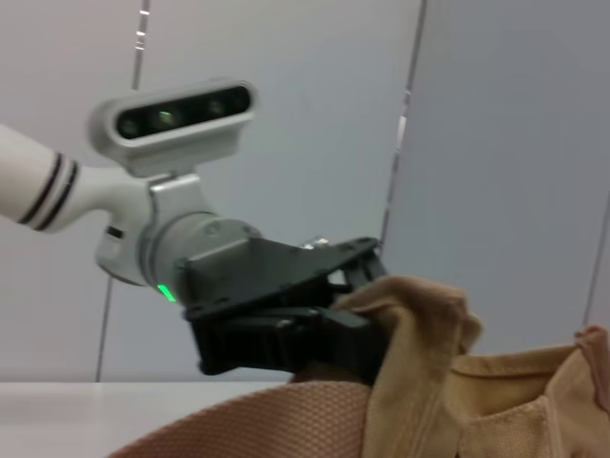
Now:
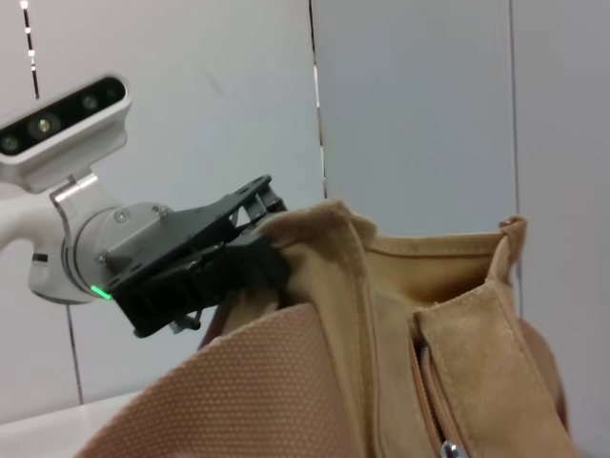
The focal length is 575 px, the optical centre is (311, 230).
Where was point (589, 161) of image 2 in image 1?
out of view
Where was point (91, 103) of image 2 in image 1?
[217, 108]
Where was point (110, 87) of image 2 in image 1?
[238, 96]
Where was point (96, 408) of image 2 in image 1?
[111, 391]
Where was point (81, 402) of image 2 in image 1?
[97, 378]
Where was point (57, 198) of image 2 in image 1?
[154, 188]
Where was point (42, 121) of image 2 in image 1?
[164, 113]
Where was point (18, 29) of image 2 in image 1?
[138, 7]
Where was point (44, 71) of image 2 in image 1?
[151, 53]
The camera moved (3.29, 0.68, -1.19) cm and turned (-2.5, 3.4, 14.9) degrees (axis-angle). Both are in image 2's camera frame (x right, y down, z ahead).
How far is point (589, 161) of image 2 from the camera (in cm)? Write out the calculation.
In image 1: out of view, so can't triangulate
Estimated depth ≈ 54.2 cm
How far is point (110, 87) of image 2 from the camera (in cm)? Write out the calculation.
In image 1: (238, 96)
Lens distortion: small
With the camera's turn undone = (238, 96) rotated by (2.5, -3.4, -14.9) degrees = (166, 96)
Disparity in x = 166 - 110 = 56 px
Pixels from centre = 166 - 311 = -145 px
Depth = (focal length * move right - pixels from centre * move ahead) / disparity = (575 * 3.29 - (-145) * (-1.19)) / 56 = (1891.75 - 172.55) / 56 = 1719.2 / 56 = 30.7 cm
